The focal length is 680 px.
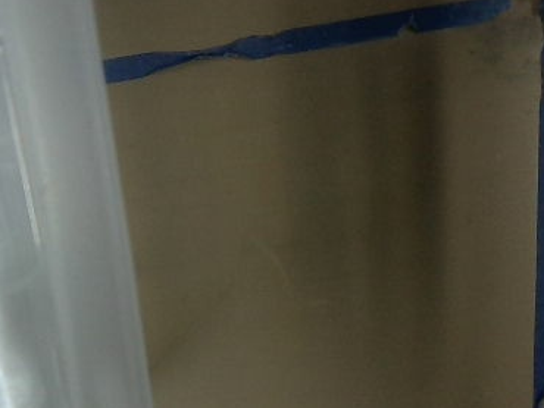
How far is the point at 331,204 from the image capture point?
0.31 m

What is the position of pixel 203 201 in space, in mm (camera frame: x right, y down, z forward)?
(-31, -1, 306)

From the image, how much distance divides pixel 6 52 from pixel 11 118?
27 mm

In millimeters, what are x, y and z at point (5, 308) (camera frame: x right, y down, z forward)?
(-121, 48, 299)

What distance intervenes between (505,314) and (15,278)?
23.3 cm

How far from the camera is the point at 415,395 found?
1.149 feet

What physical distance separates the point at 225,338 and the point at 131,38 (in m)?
0.15

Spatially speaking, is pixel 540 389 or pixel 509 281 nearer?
pixel 509 281

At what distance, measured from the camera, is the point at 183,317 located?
0.32 meters

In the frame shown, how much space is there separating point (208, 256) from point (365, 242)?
0.07 metres

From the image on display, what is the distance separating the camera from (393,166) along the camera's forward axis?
31.0 cm

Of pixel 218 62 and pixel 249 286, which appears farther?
pixel 249 286

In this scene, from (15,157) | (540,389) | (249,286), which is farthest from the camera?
(540,389)

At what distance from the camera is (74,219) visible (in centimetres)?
29.6

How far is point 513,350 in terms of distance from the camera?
13.68 inches

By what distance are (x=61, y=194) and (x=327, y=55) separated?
0.13 meters

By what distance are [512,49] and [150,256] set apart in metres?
0.18

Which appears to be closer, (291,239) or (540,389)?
(291,239)

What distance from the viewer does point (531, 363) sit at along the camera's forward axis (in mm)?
351

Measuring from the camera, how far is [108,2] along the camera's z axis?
0.901 feet

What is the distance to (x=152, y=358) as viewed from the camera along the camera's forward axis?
0.33 m

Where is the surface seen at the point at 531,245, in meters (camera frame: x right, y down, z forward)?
(0.121, 0.020, 0.330)

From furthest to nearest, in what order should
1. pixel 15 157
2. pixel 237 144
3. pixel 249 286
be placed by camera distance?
pixel 249 286 > pixel 237 144 > pixel 15 157
